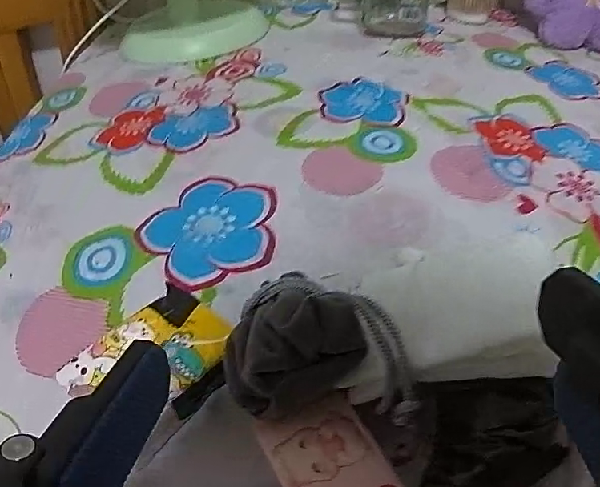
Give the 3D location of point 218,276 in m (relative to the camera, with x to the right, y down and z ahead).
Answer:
(-0.044, 0.018, 0.261)

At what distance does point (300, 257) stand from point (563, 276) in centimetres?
18.6

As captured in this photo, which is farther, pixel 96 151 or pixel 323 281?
pixel 96 151

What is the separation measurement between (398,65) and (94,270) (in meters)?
0.33

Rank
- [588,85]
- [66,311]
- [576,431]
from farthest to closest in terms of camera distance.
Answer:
[588,85] > [66,311] > [576,431]

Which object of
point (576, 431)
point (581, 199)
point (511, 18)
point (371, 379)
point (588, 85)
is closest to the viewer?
point (576, 431)

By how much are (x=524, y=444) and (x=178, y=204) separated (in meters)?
0.24

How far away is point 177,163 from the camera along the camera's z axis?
0.34 meters

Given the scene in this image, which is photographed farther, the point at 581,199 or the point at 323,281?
the point at 581,199

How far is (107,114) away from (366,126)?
226 mm

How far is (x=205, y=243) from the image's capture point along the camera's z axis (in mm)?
279

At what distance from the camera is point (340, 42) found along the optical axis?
0.49m

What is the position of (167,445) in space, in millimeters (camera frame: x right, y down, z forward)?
(-57, 85, 191)

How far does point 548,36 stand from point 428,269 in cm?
44.7

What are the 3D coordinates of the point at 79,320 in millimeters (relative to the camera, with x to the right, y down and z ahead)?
(-117, 42, 241)

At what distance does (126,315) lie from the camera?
0.797 ft

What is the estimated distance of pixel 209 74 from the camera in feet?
1.47

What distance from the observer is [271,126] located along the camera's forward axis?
0.37 metres

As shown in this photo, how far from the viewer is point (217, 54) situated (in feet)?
1.57

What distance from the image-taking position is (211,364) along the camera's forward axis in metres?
0.20

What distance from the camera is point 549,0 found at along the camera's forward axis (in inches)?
18.46

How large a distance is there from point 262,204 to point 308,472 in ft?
0.56

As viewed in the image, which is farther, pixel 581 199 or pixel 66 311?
pixel 581 199
